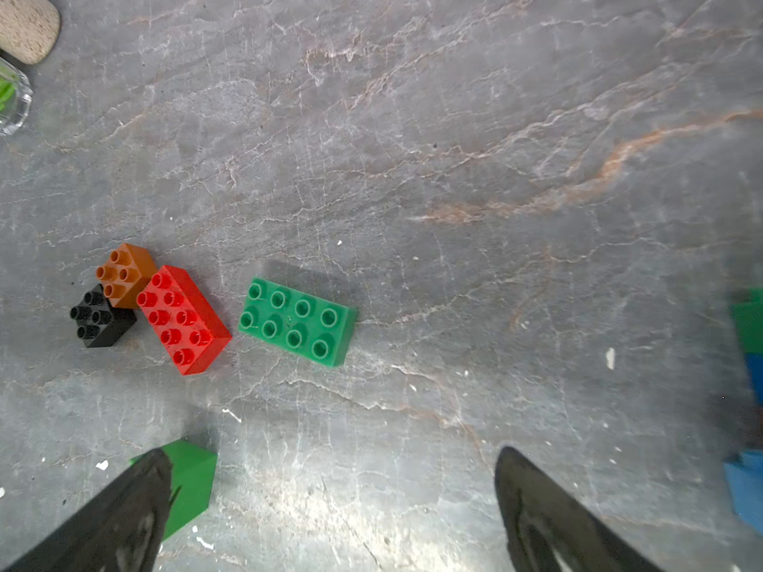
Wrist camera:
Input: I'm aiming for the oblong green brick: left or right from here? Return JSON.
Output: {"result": "left"}
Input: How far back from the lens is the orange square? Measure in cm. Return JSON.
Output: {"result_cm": 23.3}
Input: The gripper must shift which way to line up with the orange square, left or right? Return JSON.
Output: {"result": "left"}
